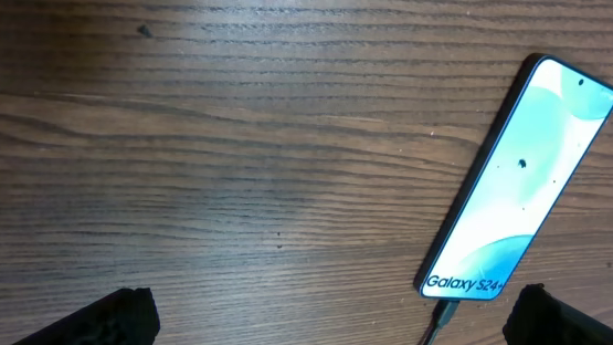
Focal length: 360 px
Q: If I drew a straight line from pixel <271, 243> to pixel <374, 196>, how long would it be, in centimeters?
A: roughly 6.0 cm
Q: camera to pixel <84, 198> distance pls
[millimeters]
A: Close to 147 mm.
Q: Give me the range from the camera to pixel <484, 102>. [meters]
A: It's 0.189 m away.
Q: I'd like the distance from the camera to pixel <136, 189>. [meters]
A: Maybe 0.152 m.
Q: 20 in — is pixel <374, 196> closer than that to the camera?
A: yes
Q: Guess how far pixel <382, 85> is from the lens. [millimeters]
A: The depth is 167 mm.
